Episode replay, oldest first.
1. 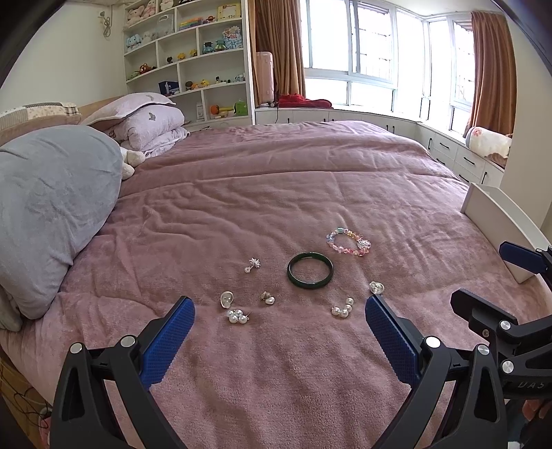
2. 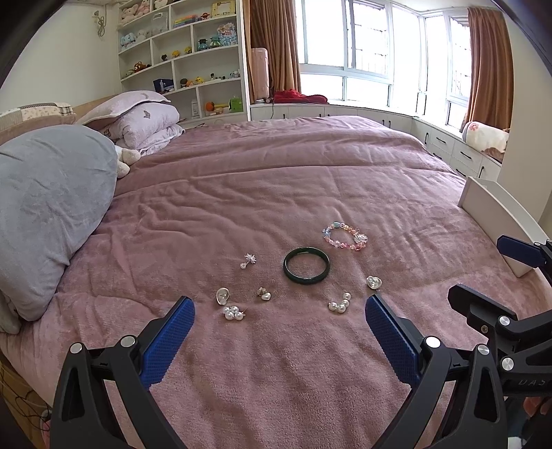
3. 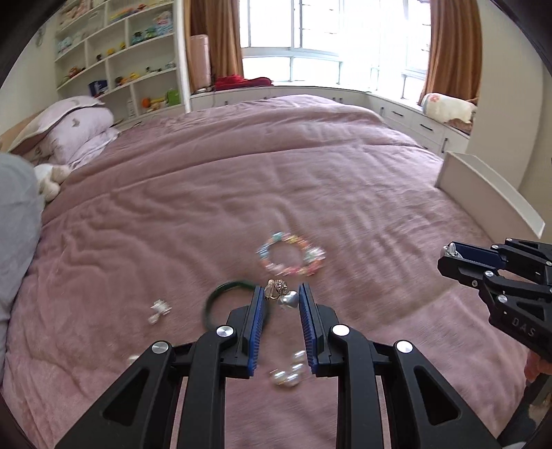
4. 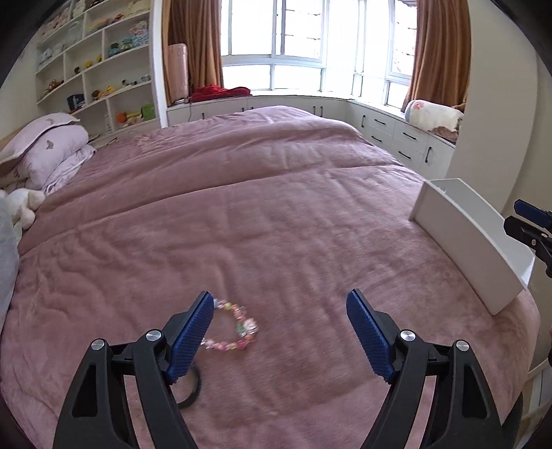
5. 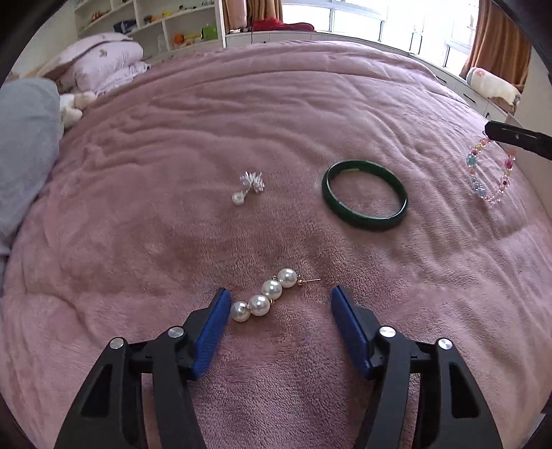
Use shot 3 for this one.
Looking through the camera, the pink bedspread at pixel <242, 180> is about sixteen inches away.
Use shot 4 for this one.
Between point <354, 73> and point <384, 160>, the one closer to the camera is point <384, 160>.
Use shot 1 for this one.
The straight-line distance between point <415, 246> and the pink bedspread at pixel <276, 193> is fourteen inches.
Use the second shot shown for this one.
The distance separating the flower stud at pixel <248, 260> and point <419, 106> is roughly one hundred thirty-one inches.
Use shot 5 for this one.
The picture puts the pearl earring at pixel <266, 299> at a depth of four inches.
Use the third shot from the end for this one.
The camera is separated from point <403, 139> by twenty-six inches.
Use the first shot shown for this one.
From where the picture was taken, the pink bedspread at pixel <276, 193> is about twenty-two inches away.
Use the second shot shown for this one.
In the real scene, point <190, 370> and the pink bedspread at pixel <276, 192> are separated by seventeen inches, point to point.
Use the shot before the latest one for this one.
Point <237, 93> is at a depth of fifty-nine inches.
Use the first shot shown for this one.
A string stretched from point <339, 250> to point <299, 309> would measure five inches.
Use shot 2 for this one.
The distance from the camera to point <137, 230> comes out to eighteen inches.
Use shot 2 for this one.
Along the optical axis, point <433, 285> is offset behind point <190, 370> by three inches.
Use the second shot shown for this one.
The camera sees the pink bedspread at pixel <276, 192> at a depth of twenty-one inches.
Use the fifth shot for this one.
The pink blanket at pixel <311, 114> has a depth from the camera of ten inches.
